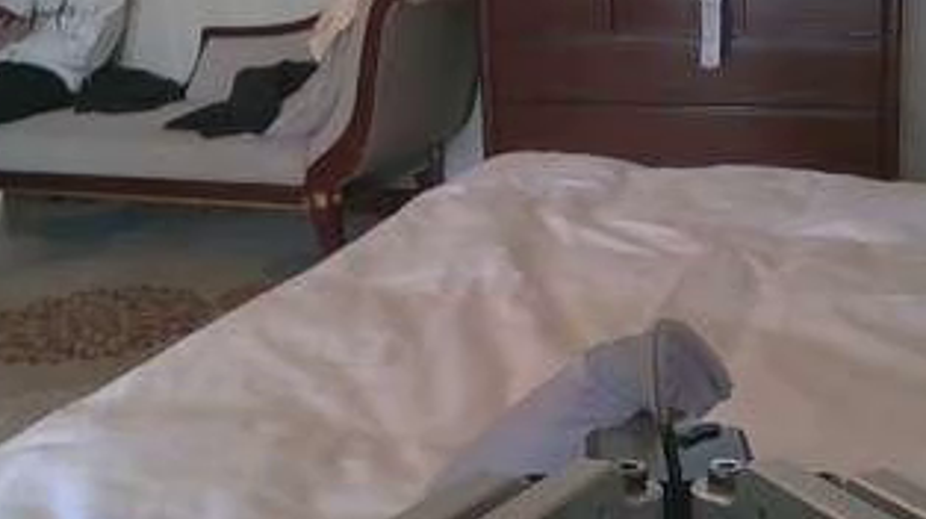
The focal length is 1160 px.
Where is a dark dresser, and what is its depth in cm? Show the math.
Location: (591, 36)
Opposite edges: (482, 66), (897, 66)
Apparent size = 897 − 482 = 415 px
Real size ≈ 114.5 cm
Distance = focal length × real size / apparent size = 1160 × 114.5 / 415 = 320.0 cm
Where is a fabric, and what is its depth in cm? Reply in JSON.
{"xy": [78, 16], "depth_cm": 401.6}
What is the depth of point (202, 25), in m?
4.116
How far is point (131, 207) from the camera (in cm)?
414.4
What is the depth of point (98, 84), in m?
3.997
